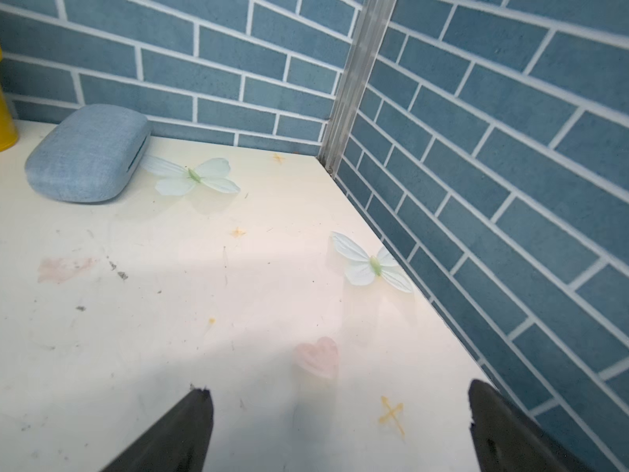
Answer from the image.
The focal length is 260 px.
[INFO] depth of the spot at pixel (140, 309): 20.2 cm
[INFO] the spot at pixel (367, 189) camera range: 48.5 cm
[INFO] shallower of the spot at pixel (218, 42) and the spot at pixel (278, 320): The spot at pixel (278, 320)
[INFO] depth order the spot at pixel (457, 333) vs the spot at pixel (35, 369) - farther: The spot at pixel (457, 333)
[INFO] the spot at pixel (65, 94) camera depth: 34.9 cm
